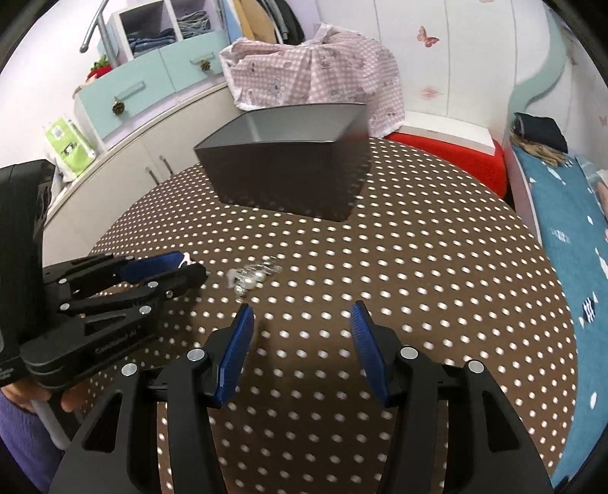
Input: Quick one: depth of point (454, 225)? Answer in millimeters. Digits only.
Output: 155
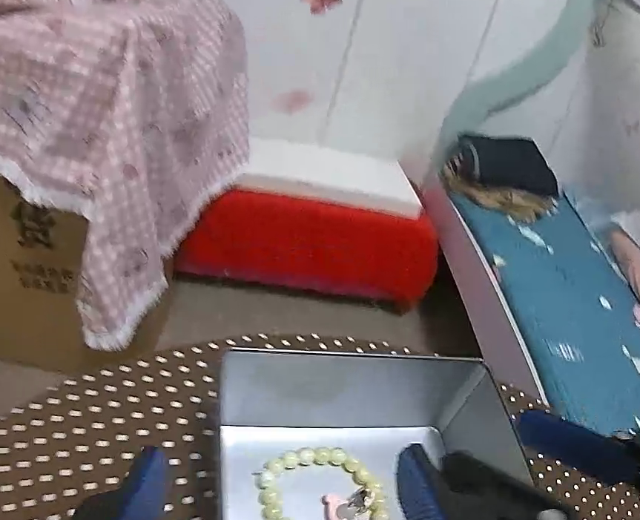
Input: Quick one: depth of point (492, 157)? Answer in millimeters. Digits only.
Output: 1310
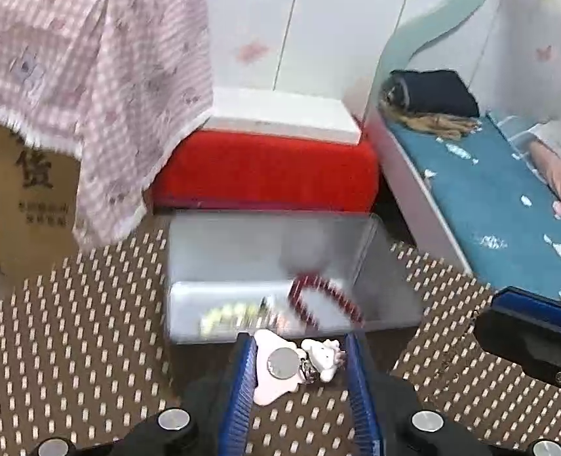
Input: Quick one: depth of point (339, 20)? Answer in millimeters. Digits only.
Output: 1370
